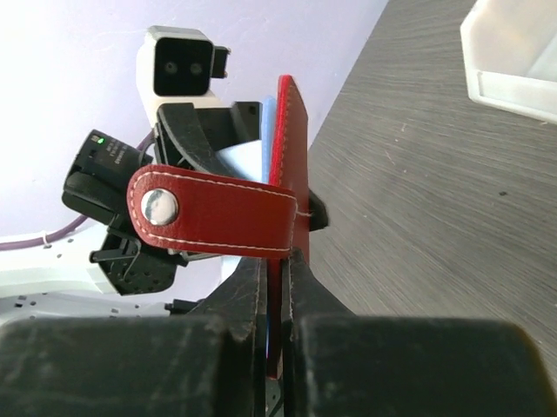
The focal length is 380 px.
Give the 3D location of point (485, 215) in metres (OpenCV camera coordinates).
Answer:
(0.173, 0.005, 0.311)

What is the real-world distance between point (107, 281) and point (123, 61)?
0.440 meters

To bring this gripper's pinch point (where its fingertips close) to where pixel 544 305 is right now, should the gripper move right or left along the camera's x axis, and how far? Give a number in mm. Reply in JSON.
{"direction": "right", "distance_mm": 176}

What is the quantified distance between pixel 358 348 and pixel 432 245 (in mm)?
344

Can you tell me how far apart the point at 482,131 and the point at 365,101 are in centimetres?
25.2

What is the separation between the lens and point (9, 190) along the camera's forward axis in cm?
67.0

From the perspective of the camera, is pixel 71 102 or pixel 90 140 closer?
pixel 90 140

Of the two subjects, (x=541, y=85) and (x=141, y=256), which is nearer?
(x=541, y=85)

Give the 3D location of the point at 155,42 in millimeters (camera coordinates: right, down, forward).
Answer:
(-80, -108, 245)

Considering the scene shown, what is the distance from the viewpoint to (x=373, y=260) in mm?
416

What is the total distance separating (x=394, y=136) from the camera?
18.48 inches

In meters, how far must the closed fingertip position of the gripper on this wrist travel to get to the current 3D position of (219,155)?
0.092

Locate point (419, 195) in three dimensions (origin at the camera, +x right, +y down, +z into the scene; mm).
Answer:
(147, -13, 389)

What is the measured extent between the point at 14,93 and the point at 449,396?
2.531 feet

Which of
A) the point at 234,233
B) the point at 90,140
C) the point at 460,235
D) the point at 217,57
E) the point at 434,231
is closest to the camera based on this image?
the point at 234,233

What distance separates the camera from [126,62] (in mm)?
644

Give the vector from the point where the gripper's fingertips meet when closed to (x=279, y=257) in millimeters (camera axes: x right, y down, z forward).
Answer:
(1, -3, -43)

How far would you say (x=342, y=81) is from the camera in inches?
26.86

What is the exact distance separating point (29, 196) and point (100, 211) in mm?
474

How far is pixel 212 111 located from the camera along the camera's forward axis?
257 mm

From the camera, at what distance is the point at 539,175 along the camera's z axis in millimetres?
281

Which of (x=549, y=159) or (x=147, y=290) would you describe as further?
(x=147, y=290)

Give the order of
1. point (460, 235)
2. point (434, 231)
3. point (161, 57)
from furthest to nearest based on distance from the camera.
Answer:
point (434, 231)
point (460, 235)
point (161, 57)

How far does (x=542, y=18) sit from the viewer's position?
30.5 cm

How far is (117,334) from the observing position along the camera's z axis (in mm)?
34

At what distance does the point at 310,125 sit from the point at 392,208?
365 millimetres

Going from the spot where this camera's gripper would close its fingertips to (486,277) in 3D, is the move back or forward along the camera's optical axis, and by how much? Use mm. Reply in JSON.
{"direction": "forward", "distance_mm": 137}
